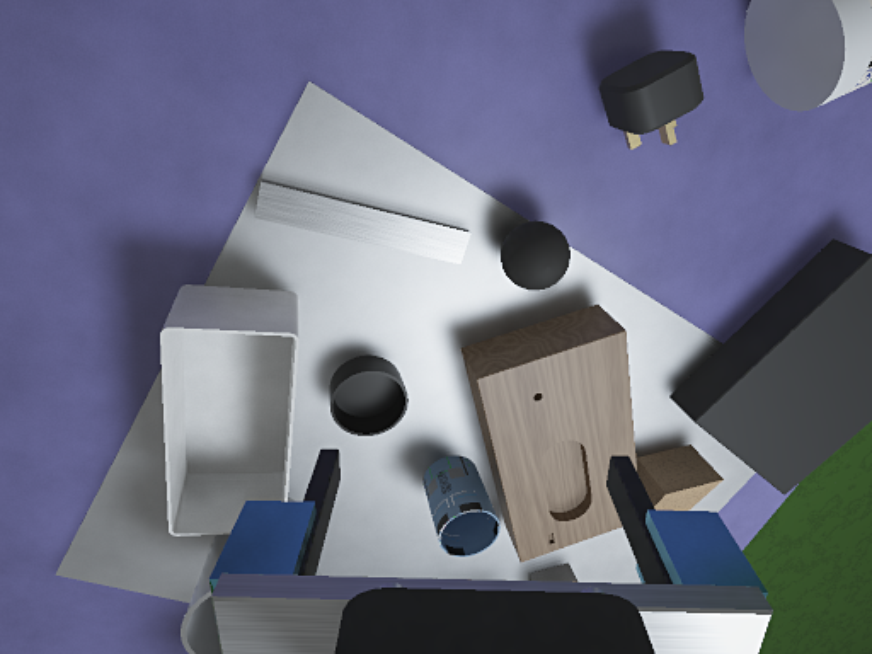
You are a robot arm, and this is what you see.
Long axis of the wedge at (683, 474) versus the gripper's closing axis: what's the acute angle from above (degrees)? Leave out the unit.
82
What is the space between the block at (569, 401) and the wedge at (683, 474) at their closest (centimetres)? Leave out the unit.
1.6
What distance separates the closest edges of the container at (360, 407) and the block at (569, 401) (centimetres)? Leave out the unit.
4.1
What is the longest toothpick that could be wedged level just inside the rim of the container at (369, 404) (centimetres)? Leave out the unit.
4.4
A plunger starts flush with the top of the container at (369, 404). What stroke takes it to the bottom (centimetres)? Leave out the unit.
1.7
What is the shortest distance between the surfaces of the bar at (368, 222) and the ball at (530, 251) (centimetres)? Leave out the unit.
1.9
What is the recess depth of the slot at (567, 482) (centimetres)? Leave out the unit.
0.9
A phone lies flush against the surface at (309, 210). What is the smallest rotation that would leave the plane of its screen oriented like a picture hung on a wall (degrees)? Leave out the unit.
90
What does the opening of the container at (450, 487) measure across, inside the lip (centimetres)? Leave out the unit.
3.9
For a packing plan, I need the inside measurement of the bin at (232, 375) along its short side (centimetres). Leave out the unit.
6.0
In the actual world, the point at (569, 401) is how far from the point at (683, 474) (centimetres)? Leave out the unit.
13.9
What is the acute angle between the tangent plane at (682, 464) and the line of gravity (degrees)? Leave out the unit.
0
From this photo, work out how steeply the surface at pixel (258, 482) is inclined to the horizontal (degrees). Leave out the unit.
89
